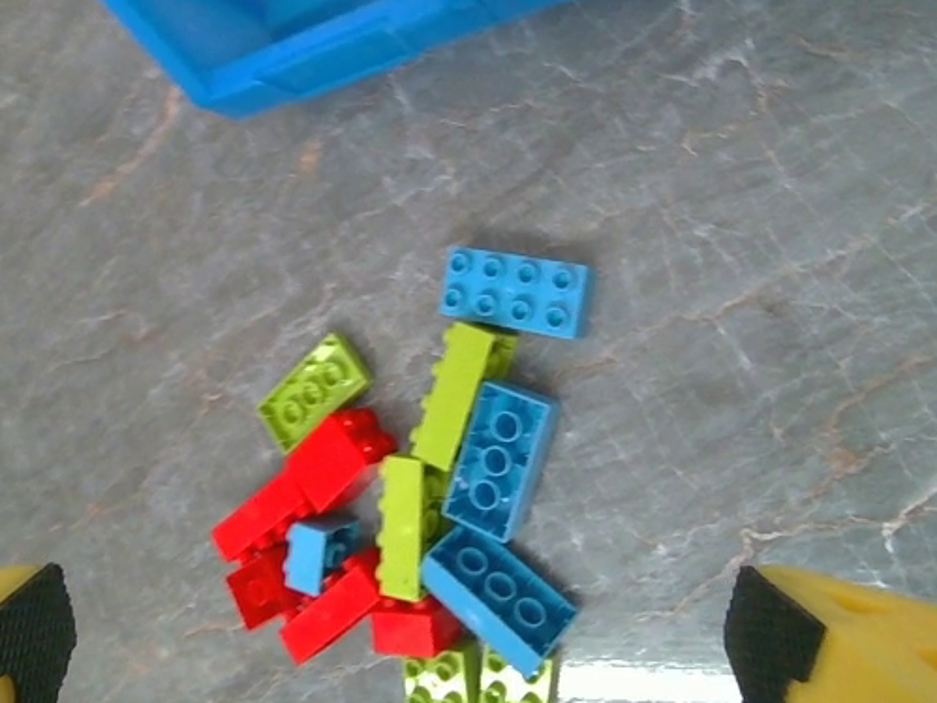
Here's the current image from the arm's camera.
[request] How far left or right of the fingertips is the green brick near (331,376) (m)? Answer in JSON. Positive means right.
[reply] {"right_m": -0.033}
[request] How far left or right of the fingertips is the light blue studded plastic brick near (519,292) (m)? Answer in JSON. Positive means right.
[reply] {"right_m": 0.054}
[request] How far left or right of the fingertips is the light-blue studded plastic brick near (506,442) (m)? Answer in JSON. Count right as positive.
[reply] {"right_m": 0.049}
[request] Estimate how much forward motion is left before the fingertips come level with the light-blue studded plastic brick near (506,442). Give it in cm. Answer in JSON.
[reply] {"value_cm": 20.3}
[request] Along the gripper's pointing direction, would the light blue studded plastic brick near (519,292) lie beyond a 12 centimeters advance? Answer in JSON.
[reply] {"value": true}
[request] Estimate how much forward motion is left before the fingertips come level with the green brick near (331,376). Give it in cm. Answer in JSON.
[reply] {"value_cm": 26.0}
